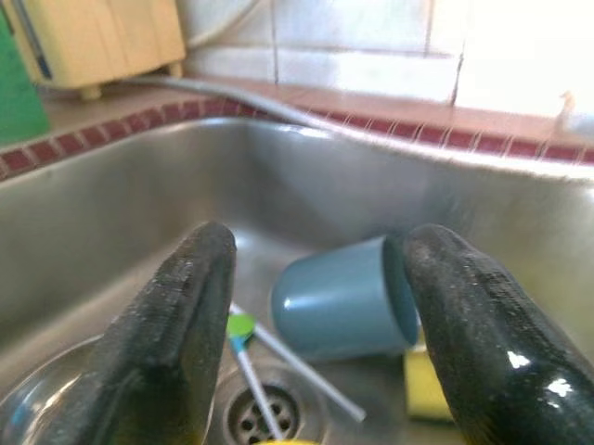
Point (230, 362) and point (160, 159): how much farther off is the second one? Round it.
5 cm
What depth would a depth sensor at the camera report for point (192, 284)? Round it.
7 cm
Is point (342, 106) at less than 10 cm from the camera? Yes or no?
no
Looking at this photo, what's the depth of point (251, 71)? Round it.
42 cm
